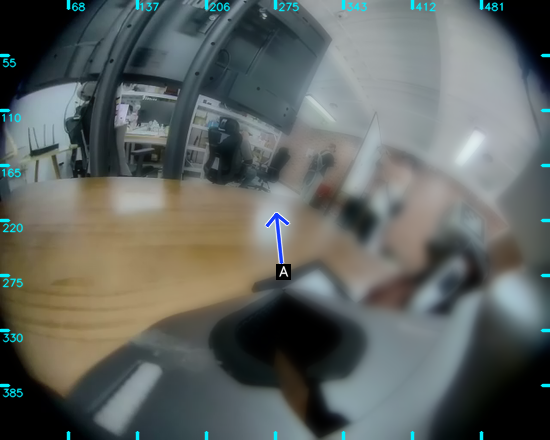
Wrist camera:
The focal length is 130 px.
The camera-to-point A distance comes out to 30.9 centimeters.
